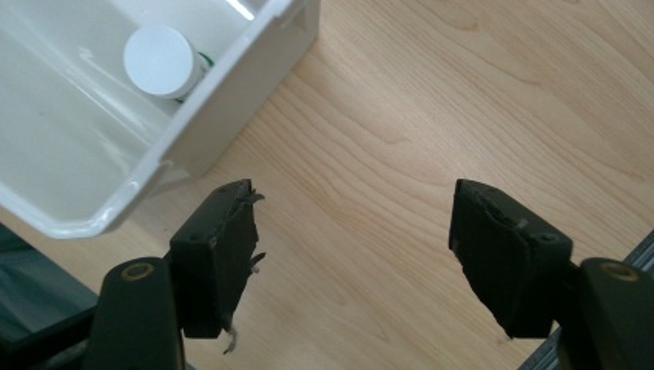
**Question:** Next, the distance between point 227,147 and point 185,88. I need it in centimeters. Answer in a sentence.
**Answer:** The 3D distance between point 227,147 and point 185,88 comes to 6.6 centimeters.

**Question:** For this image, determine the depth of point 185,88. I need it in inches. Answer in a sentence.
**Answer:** Point 185,88 lies at roughly 7.8 inches from the camera.

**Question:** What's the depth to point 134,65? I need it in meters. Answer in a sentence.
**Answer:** The camera is separated from point 134,65 by 0.193 meters.

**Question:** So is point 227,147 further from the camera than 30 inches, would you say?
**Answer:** no

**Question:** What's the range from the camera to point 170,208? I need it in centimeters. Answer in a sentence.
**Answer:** Point 170,208 sits 26.3 centimeters from the camera.

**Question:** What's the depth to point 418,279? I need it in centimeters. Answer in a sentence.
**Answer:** The camera sees point 418,279 at a depth of 27.1 centimeters.

